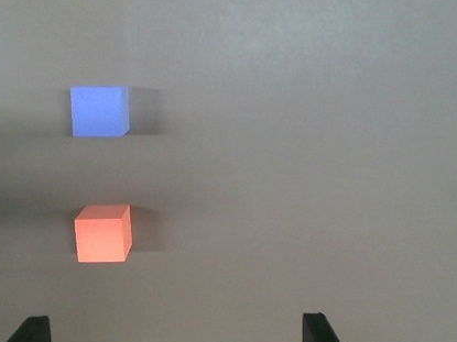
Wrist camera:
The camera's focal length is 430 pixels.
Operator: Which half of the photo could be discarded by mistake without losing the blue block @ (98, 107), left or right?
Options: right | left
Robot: right
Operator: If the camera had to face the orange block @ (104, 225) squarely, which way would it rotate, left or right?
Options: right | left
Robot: left
